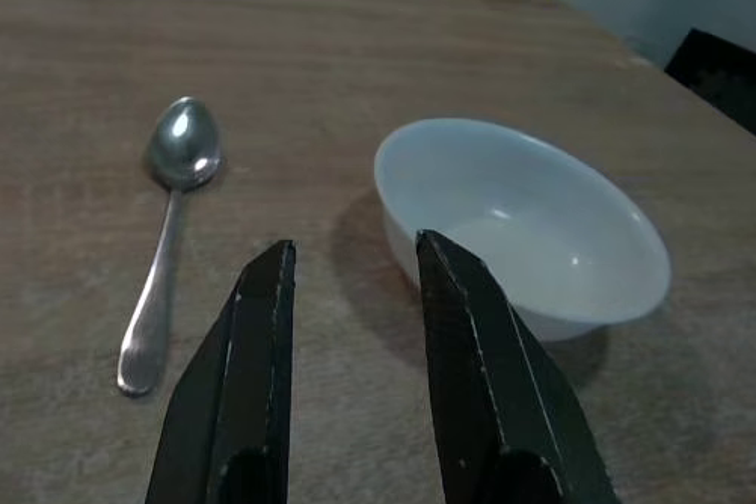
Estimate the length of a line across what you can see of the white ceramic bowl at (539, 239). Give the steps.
Actual size ≈ 13.5 cm
Edges: (374, 166), (664, 294)
Size in the image = √((664 − 374)² + (294 − 166)²) = 317 px
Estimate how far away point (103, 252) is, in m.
0.262
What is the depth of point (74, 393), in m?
0.208
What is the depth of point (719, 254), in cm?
38.5
